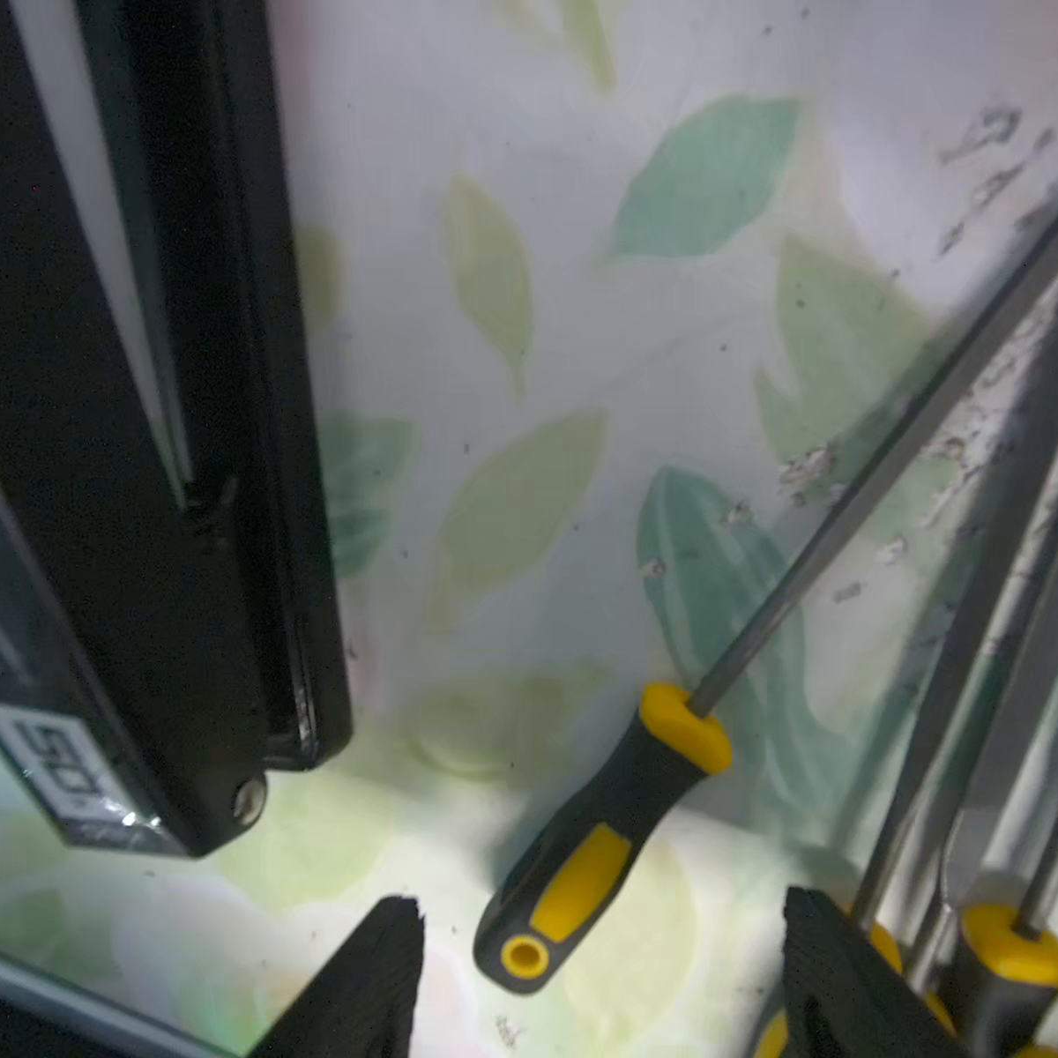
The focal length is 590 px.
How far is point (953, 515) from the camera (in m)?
0.087
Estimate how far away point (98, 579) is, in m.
0.071
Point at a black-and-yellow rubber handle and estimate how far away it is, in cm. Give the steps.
Location: (562, 883)
Edge pixels: (498, 983), (695, 716)
Span in the image = √((695 - 498)² + (983 - 716)²) = 332 px
Real span ≈ 5.6 cm
Depth = focal length × real span / span in the image = 590 × 5.6 / 332 = 10.0 cm
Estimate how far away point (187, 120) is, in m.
0.080
